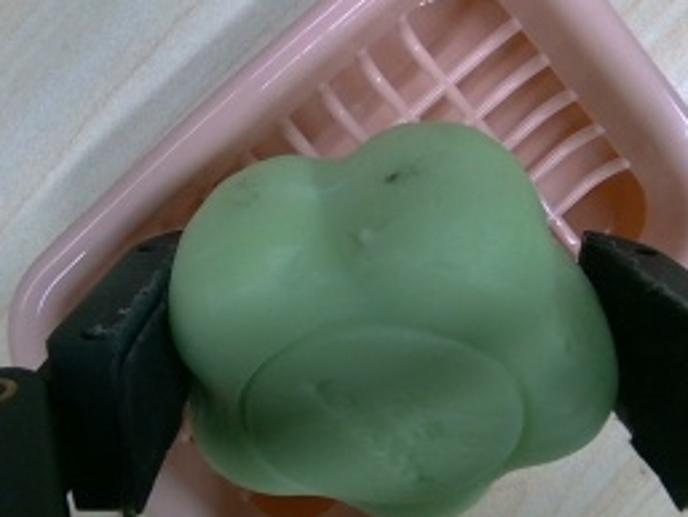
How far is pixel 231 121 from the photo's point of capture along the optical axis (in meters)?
0.101

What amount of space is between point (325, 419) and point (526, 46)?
9.2 centimetres

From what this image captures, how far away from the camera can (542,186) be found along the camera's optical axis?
0.131 meters

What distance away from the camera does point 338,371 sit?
0.070 meters

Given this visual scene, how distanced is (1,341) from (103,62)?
0.224 feet

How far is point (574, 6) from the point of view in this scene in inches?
3.96

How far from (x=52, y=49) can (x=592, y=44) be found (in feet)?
0.363

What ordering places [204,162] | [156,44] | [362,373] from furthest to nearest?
[156,44], [204,162], [362,373]

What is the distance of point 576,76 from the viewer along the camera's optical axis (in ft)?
0.350

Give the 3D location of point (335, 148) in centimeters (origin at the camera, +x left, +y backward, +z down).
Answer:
(0.2, -12.8, -2.4)

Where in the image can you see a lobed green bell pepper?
(392, 320)

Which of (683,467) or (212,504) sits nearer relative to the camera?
(683,467)

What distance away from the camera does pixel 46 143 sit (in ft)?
0.418

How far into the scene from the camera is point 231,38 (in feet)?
0.415

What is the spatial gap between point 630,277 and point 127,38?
0.362 ft

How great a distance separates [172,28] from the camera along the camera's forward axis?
125 mm

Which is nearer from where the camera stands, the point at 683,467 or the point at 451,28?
the point at 683,467

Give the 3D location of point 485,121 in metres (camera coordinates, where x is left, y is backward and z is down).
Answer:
(-0.032, -0.129, -0.031)
